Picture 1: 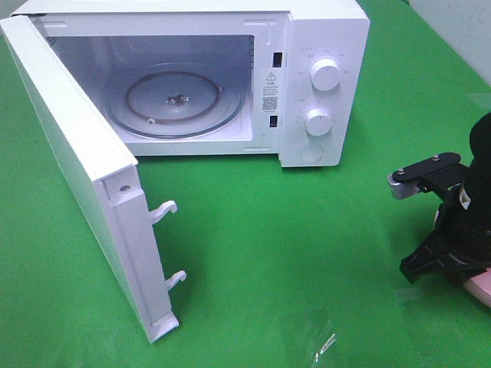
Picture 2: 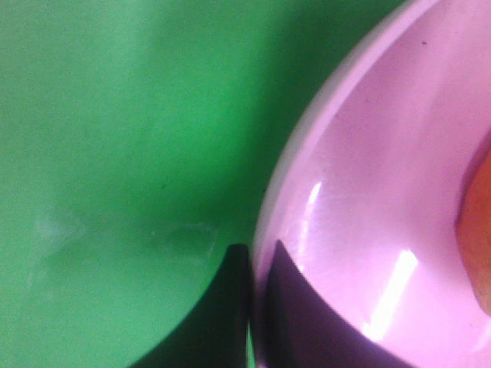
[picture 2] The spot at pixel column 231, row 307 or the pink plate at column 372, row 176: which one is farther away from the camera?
the pink plate at column 372, row 176

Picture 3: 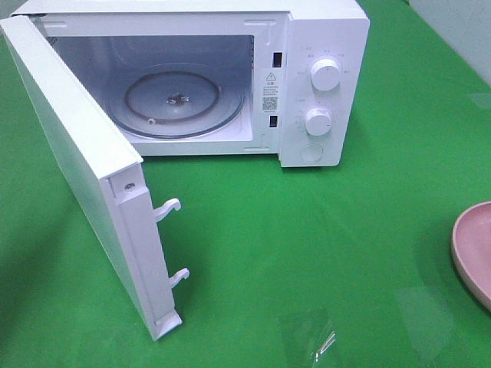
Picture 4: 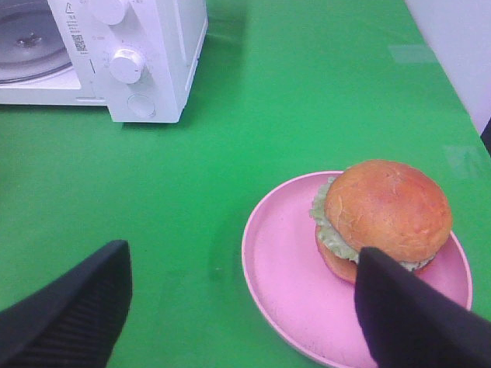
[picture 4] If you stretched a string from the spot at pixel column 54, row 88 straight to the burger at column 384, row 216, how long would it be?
44.4 cm

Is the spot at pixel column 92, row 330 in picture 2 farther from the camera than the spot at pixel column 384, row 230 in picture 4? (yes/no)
no

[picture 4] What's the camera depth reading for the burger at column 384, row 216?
32.8 cm

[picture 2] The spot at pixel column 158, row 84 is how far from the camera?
11.2 cm

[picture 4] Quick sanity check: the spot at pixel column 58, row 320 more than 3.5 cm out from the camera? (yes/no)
yes

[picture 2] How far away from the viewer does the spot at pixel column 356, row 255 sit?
13.4 cm

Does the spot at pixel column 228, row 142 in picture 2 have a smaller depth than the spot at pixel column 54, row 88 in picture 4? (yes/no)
yes

